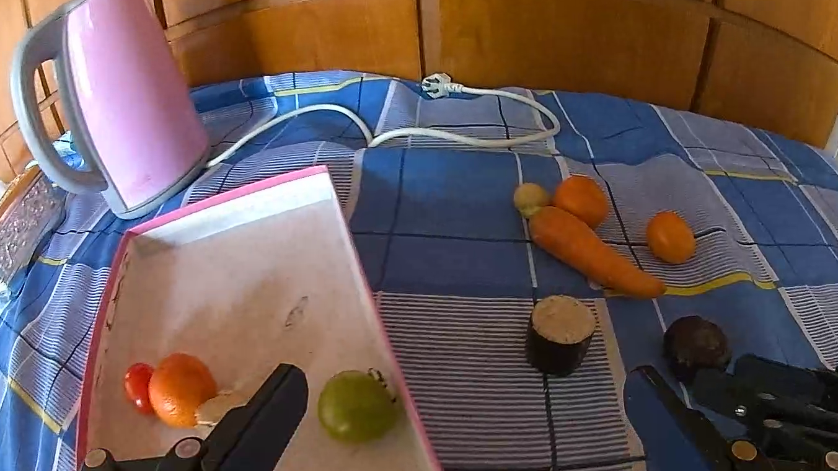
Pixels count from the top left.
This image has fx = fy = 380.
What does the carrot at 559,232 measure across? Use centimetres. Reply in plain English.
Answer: The physical width of the carrot at 559,232 comes out to 2.4 cm.
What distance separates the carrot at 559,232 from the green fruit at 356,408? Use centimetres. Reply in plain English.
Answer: The distance of the carrot at 559,232 from the green fruit at 356,408 is about 16.3 cm.
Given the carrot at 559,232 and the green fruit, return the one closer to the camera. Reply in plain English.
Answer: Of the carrot at 559,232 and the green fruit, nearest the camera position is the green fruit.
